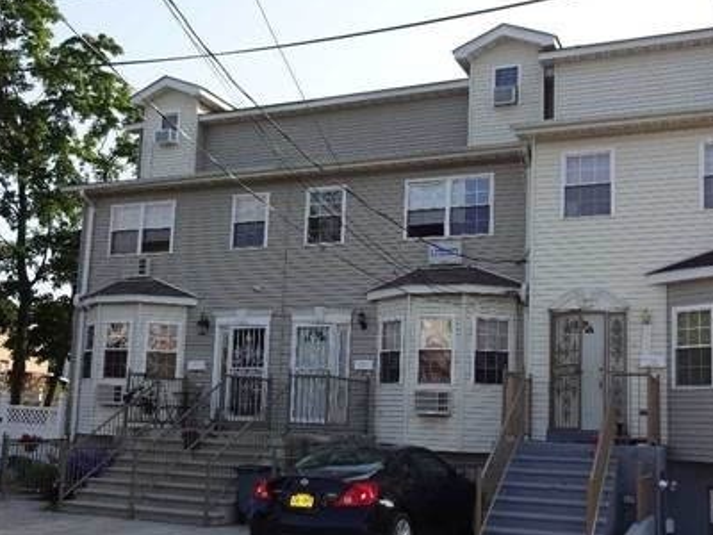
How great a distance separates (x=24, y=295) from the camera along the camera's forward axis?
25.5 meters

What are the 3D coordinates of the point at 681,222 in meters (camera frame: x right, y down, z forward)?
(5.62, -0.78, 14.18)

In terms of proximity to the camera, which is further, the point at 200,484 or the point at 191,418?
the point at 191,418

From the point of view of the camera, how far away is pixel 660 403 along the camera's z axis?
13514 mm

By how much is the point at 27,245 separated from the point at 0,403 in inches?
239

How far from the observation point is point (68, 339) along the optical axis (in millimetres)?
26824

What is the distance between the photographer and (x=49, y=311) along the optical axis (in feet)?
86.1

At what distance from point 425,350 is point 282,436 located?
3166 millimetres

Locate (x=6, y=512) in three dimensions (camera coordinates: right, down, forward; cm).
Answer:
(-597, 419, 1404)

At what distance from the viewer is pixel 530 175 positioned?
15.6 meters

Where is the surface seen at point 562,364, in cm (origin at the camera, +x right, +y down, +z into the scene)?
(368, 174, 1459)

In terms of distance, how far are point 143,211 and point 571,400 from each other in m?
11.3

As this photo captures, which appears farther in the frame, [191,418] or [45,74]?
[45,74]

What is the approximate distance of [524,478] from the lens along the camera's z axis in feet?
39.2

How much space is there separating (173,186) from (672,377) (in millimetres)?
12031

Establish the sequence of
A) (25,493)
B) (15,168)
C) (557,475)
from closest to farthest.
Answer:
(557,475), (25,493), (15,168)

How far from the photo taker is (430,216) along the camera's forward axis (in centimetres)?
1716

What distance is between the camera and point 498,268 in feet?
53.2

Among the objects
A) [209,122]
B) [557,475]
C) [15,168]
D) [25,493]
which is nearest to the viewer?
[557,475]

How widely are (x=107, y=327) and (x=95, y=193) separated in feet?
12.1

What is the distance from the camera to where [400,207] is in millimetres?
17457

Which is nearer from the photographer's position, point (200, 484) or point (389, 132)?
point (200, 484)

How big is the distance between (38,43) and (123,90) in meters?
2.84
